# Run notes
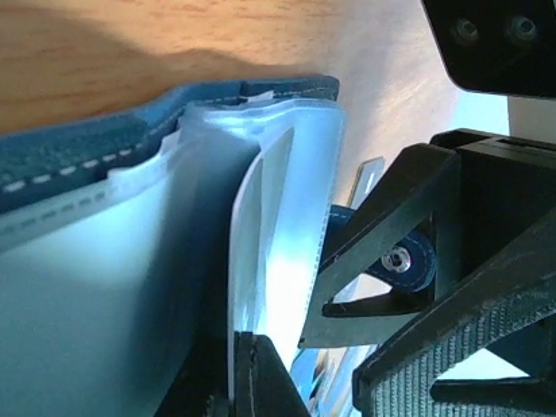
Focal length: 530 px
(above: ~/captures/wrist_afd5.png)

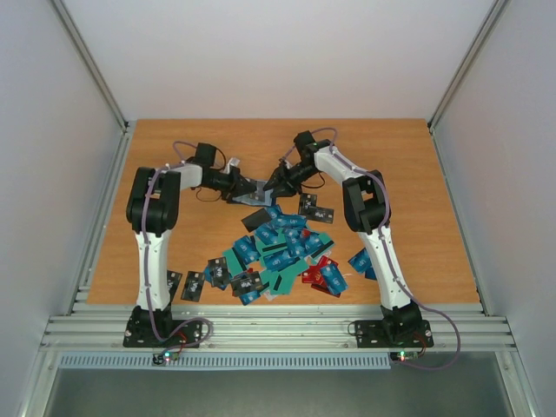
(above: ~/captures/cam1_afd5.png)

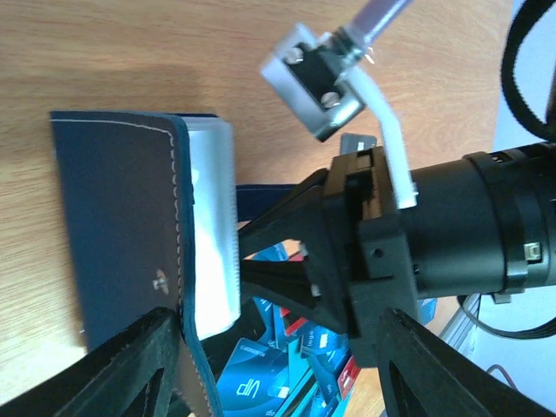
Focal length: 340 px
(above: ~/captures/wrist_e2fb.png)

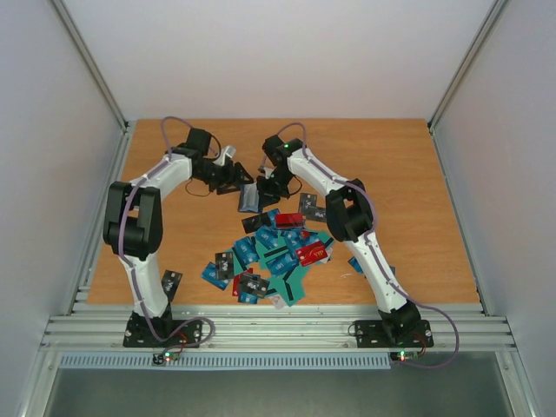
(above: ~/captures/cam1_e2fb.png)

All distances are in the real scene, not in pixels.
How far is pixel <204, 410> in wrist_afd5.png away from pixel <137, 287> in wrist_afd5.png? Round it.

around 2 cm

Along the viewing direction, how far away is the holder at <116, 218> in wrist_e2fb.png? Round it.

around 11 cm

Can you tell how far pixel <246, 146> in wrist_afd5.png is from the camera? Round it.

around 9 cm

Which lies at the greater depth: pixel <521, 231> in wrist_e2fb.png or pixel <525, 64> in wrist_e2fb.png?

pixel <525, 64> in wrist_e2fb.png

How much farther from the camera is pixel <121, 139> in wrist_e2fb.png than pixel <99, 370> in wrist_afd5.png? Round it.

3 cm

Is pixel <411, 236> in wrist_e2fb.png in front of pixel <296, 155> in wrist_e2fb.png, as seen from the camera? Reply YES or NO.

YES

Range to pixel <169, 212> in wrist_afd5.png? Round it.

around 8 cm

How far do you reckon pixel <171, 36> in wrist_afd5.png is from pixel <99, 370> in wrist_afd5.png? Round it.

around 5 cm

